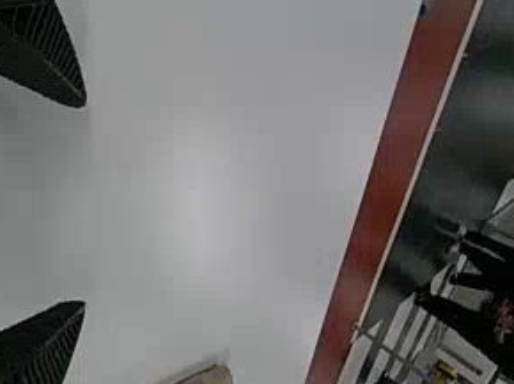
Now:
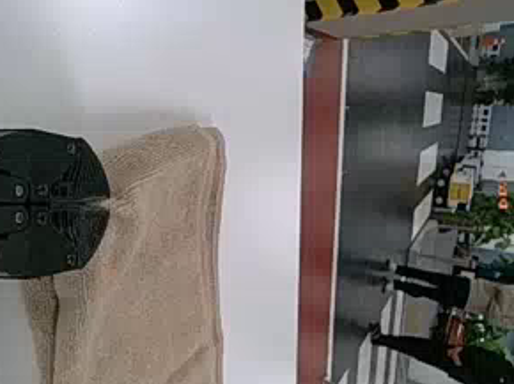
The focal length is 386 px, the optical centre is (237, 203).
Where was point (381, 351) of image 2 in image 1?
[421, 314]
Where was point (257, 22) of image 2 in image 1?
out of view
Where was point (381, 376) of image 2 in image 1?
[413, 335]
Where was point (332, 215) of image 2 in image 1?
[411, 170]
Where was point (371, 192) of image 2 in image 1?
[463, 153]
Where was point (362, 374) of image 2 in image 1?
[394, 329]
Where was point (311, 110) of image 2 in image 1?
[421, 52]
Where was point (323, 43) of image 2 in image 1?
out of view
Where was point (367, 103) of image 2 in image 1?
[493, 52]
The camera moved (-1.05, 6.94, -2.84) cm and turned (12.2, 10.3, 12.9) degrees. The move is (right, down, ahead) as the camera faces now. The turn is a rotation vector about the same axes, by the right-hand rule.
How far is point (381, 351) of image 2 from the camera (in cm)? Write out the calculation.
In image 1: (421, 314)
Lens distortion: small
Without the rotation = (421, 314) rotated by (-12.2, -10.3, -12.9) degrees = (381, 359)
Disparity in y = 359 - 351 = 8 px, too small to triangulate
Depth by eye ≈ 543.7 cm
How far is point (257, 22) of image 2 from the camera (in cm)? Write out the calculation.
In image 1: out of view, so can't triangulate
Depth by eye ≈ 39.4 cm
